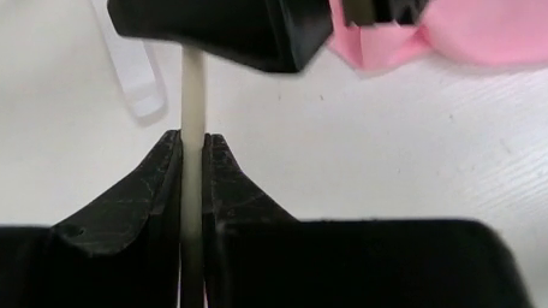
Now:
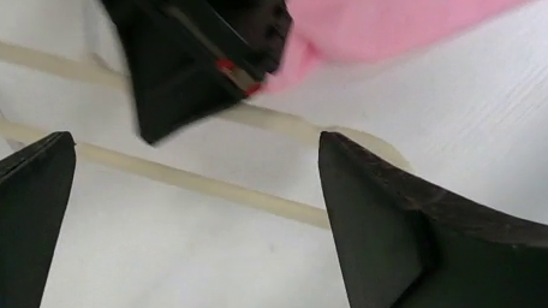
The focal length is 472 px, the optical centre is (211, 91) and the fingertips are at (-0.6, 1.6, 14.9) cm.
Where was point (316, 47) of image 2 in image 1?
[427, 33]
